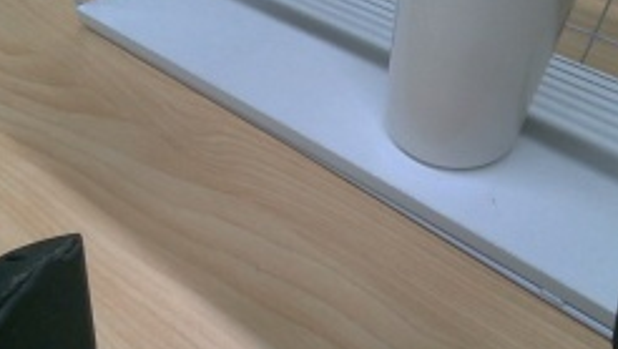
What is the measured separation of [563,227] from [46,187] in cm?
24.3

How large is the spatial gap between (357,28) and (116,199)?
17.9 centimetres

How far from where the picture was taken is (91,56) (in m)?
0.350

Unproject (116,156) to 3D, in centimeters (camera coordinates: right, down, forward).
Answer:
(-10.0, -0.9, 28.5)

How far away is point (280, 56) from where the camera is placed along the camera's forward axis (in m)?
0.325

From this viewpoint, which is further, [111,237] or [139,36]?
[139,36]

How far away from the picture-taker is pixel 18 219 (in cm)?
25.5

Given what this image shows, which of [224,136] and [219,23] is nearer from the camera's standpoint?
[224,136]

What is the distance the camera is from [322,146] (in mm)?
273

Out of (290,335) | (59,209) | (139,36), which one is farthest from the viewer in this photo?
(139,36)

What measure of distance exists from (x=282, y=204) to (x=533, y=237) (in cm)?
11.4

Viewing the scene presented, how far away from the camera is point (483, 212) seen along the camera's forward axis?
0.791 feet

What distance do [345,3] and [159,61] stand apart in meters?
0.126

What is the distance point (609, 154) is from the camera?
267 millimetres

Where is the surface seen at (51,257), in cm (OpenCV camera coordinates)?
(-3.5, 1.1, 7.3)

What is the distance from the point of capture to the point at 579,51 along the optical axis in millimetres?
358

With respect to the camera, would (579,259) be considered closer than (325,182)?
Yes

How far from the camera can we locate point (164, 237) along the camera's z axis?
0.249 metres

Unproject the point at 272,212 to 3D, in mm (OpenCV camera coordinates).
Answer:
(-17, 18, 259)

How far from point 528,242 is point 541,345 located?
43 millimetres

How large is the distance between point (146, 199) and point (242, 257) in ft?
0.196

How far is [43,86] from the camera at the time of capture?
327 millimetres

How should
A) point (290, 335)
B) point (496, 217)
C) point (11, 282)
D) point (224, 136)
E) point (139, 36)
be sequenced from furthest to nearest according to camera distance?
point (139, 36), point (224, 136), point (496, 217), point (290, 335), point (11, 282)
